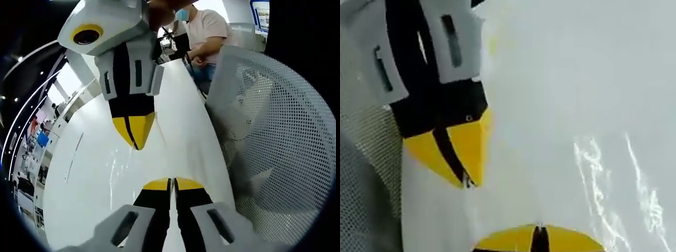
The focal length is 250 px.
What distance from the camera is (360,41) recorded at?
0.391 feet

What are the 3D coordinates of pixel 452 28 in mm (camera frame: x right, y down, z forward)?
(-29, -48, 116)

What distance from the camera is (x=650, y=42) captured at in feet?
1.18

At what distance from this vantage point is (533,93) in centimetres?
28.8

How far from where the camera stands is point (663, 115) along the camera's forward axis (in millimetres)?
280

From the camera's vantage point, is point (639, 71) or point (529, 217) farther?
point (639, 71)

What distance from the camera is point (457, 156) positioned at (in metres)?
0.15

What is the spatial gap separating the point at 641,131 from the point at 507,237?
0.24 meters

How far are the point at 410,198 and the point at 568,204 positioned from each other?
0.15 metres

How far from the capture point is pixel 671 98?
11.66 inches

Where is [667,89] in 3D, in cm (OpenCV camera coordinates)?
(23.0, -5.0, 30.4)

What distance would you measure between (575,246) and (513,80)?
0.23 meters

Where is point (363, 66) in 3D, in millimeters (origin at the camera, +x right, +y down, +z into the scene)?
(-87, -34, 128)

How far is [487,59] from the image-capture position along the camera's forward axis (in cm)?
31.4

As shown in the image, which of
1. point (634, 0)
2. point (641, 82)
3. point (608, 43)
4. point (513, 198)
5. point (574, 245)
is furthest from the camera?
point (634, 0)

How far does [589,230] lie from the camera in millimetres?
210

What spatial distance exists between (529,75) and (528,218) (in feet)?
0.56

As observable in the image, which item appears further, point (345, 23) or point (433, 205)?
point (433, 205)

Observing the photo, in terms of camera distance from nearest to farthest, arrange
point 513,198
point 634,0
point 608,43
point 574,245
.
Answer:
point 574,245 → point 513,198 → point 608,43 → point 634,0

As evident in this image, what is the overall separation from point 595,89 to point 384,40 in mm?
252

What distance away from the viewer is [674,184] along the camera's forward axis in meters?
0.23

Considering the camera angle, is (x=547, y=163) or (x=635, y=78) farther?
(x=635, y=78)

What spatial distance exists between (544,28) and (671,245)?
1.111ft
